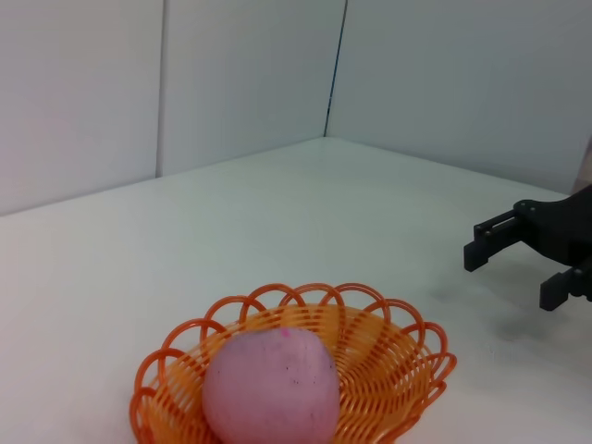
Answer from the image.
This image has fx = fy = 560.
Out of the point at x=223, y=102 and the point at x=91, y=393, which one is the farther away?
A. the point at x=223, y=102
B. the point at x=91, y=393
A
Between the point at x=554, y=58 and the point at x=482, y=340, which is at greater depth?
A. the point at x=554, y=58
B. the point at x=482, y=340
A
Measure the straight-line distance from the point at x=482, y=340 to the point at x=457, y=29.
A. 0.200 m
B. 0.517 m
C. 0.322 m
B
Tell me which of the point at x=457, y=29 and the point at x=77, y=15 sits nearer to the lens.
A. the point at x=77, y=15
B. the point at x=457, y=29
A
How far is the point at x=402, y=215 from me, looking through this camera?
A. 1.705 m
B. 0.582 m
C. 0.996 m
B
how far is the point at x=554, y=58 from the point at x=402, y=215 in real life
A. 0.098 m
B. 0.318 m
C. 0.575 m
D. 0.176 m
B
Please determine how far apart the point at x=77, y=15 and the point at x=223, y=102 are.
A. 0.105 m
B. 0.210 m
B
